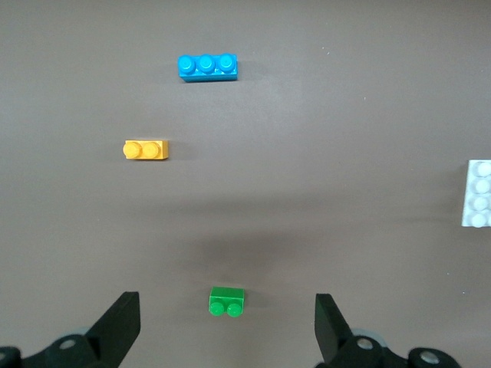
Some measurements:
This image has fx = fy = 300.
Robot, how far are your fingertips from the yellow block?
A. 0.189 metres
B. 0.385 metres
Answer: B
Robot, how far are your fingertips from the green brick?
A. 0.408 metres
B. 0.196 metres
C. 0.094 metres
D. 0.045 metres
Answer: A
